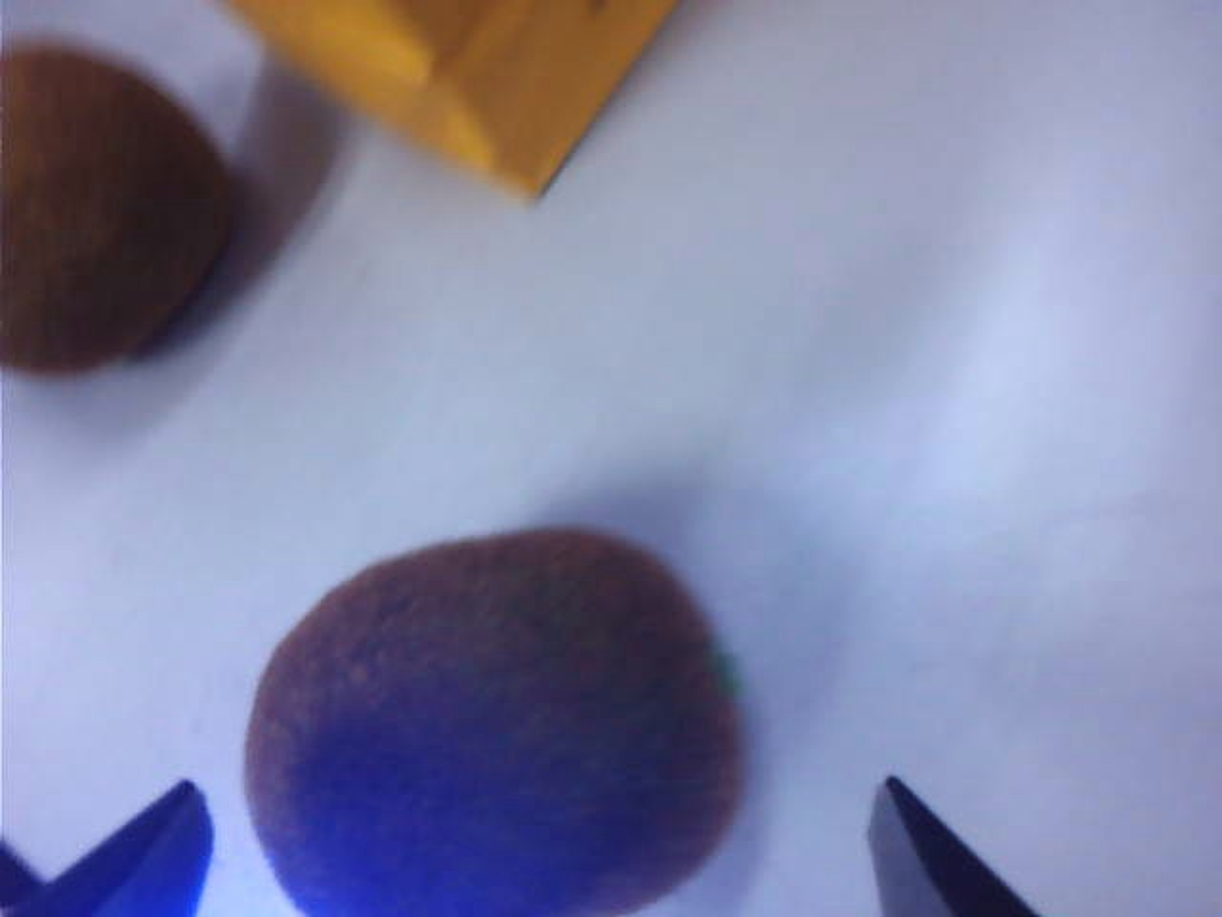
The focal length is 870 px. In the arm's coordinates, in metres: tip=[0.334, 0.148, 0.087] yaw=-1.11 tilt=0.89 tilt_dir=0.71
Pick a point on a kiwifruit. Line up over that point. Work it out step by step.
Kiwifruit: pixel (117, 205)
Going straight down, the gripper lands at: (585, 786)
Error right in the image ≈ -0.103 m
Error up in the image ≈ 0.103 m
Image right, in the arm's axes = (cos(yaw), sin(yaw)) = (cos(-1.11), sin(-1.11)) = (0.445, -0.896)
Image up, in the arm's axes = (-sin(yaw), cos(yaw)) = (0.896, 0.445)
Move = error right · image right + error up · image up = -0.103 · (0.445, -0.896) + 0.103 · (0.896, 0.445) = (0.046, 0.138) m
New position = tip + move = (0.334, 0.148) + (0.046, 0.138) = (0.380, 0.286) m
Length of the move = √(0.046² + 0.138²) = 0.145 m
Already lined up (within 0.02 m)? 0.145 ≥ 0.02, so no
